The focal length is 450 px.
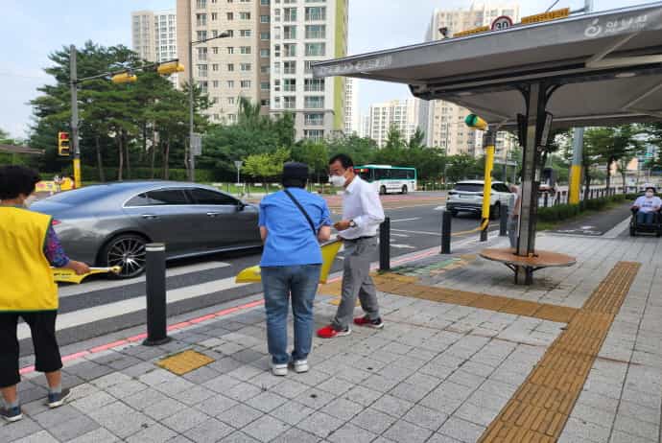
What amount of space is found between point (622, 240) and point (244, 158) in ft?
129

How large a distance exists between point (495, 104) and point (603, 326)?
483 cm

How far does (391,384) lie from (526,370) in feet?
3.74

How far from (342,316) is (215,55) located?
261 ft

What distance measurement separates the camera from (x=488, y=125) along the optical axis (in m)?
10.3

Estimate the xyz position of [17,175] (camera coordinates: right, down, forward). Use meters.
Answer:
(-1.90, -0.28, 2.73)

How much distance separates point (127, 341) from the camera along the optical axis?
4348 millimetres

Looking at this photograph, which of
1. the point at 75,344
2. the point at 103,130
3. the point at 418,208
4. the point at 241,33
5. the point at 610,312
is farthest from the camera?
the point at 241,33

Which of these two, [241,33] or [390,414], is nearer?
[390,414]

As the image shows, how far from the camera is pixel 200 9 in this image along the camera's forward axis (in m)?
73.6

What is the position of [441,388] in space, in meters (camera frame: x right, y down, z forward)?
(0.81, 1.22, 3.30)

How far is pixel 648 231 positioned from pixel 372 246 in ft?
38.7

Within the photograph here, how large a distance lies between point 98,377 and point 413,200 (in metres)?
28.9

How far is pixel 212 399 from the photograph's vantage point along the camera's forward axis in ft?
10.3

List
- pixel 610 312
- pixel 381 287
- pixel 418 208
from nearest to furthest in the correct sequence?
pixel 610 312 → pixel 381 287 → pixel 418 208

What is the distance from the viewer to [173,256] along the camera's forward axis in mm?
7492

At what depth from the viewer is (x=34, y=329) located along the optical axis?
9.25 ft

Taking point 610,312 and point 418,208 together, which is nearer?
point 610,312

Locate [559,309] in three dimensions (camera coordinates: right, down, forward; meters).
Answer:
(2.71, 1.04, 5.35)

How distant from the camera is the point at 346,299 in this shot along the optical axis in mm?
4262

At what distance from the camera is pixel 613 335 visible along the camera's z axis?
14.6 ft

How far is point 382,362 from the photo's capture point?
3.75 metres

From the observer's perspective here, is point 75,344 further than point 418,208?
No
